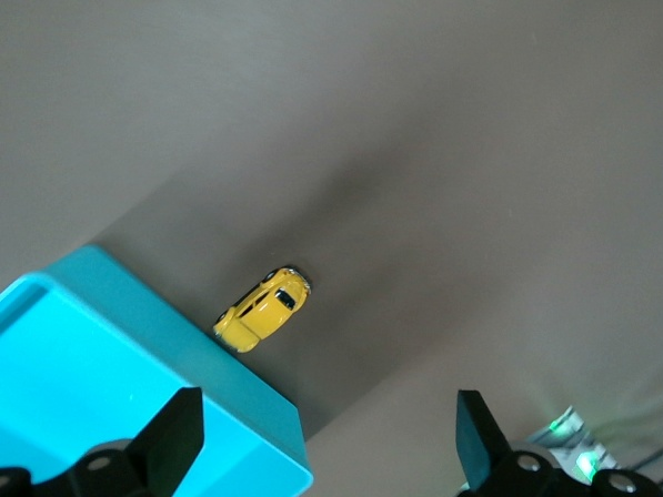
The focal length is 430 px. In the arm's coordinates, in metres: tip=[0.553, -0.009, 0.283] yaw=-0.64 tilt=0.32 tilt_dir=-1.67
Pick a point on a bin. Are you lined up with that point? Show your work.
Bin: pixel (78, 374)
Going straight down, the gripper lands at: (298, 197)
Gap right in the image ≈ -0.247 m
Gap up in the image ≈ -0.176 m
Image right, in the arm's axes = (cos(yaw), sin(yaw)) = (cos(-0.64), sin(-0.64)) = (0.802, -0.597)
Image up, in the arm's axes = (-sin(yaw), cos(yaw)) = (0.597, 0.802)
Move = gap right · image right + gap up · image up = -0.247 · (0.802, -0.597) + (-0.176) · (0.597, 0.802) = (-0.303, 0.006) m
New position = tip + move = (0.553, -0.009) + (-0.303, 0.006) = (0.250, -0.003) m
Length of the move = √((-0.303)² + 0.006²) = 0.303 m
Lined up (within 0.02 m)? 0.303 ≥ 0.02, so no
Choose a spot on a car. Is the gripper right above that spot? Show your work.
Car: pixel (262, 310)
Going straight down, the gripper lands at: (298, 197)
Gap right in the image ≈ -0.045 m
Gap up in the image ≈ -0.105 m
Image right, in the arm's axes = (cos(yaw), sin(yaw)) = (cos(-0.64), sin(-0.64)) = (0.802, -0.597)
Image up, in the arm's axes = (-sin(yaw), cos(yaw)) = (0.597, 0.802)
Move = gap right · image right + gap up · image up = -0.045 · (0.802, -0.597) + (-0.105) · (0.597, 0.802) = (-0.099, -0.057) m
New position = tip + move = (0.553, -0.009) + (-0.099, -0.057) = (0.454, -0.066) m
Length of the move = √((-0.099)² + (-0.057)²) = 0.114 m
Lined up (within 0.02 m)? 0.114 ≥ 0.02, so no
